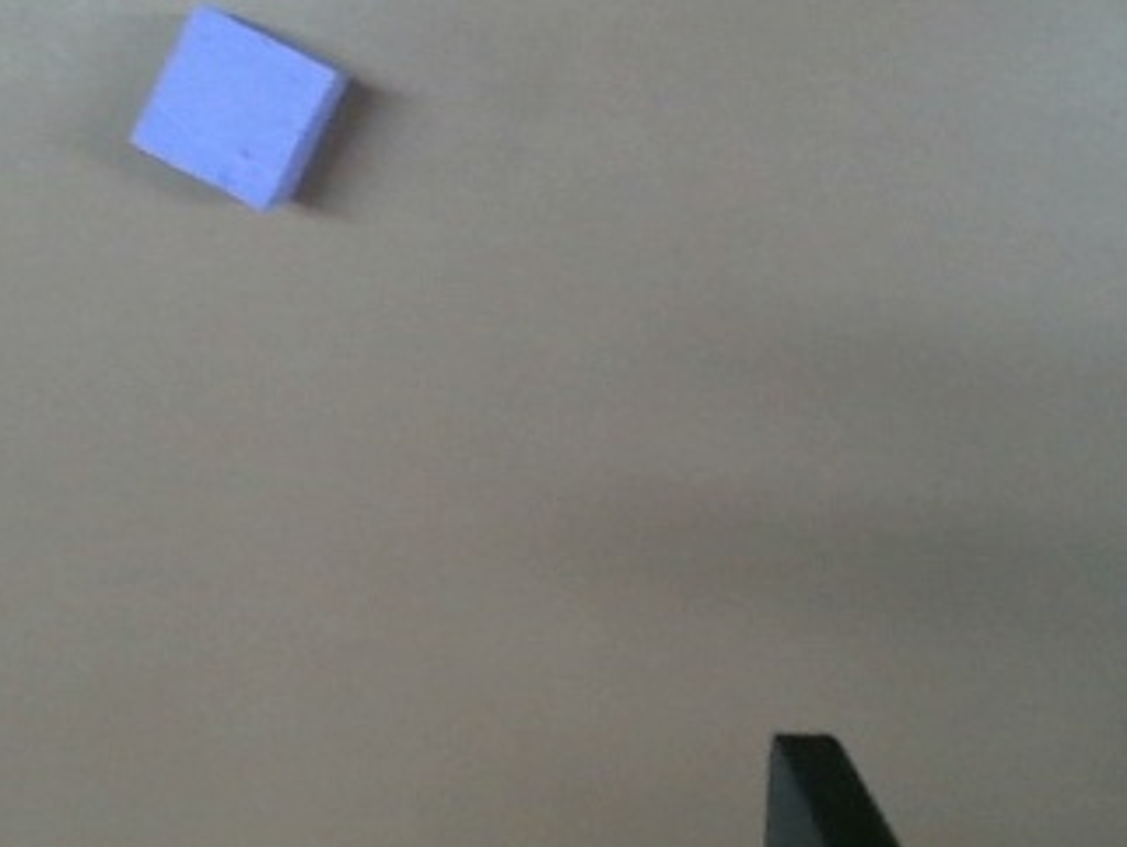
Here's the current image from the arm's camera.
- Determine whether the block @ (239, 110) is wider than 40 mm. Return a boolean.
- true
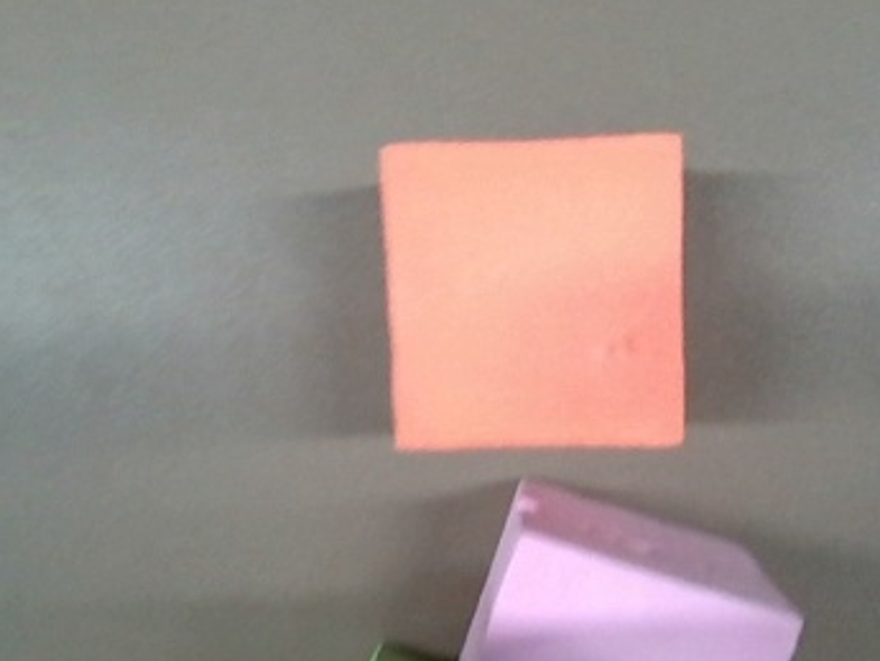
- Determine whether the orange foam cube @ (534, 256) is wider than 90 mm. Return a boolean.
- false
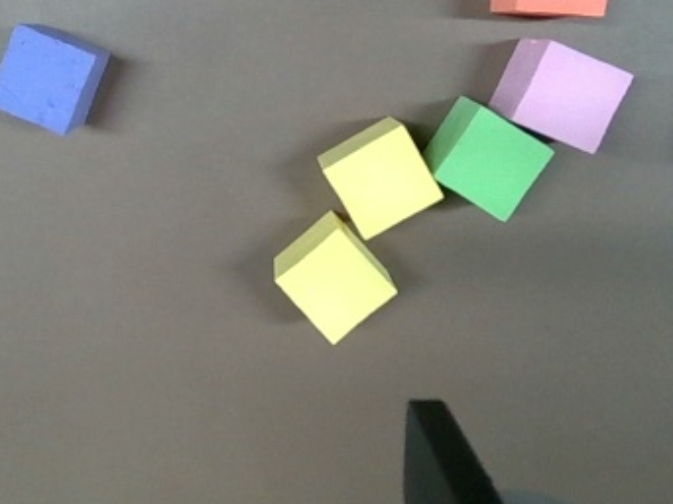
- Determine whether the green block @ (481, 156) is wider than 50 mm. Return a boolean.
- true
